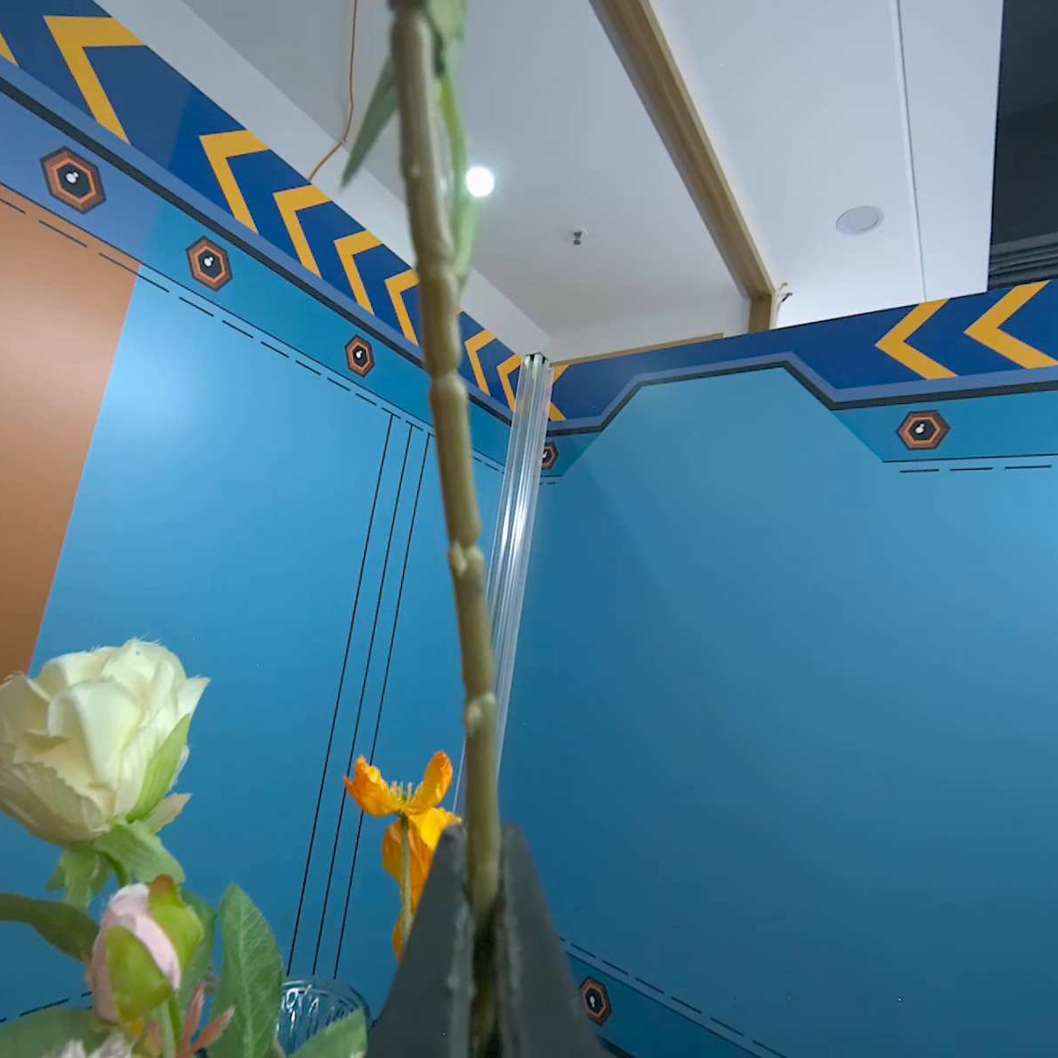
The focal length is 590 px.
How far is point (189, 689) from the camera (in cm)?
23.2
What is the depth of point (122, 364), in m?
0.530
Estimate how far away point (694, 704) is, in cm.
74.4
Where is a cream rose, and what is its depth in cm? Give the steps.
Location: (59, 740)
Endpoints: (58, 657), (129, 820)
Apparent span = sqrt((129 - 58)^2 + (820 - 657)^2) = 178 px
True span: about 5.6 cm
Distance from the camera = focal length * true span / apparent span = 590 * 5.6 / 178 = 18.6 cm
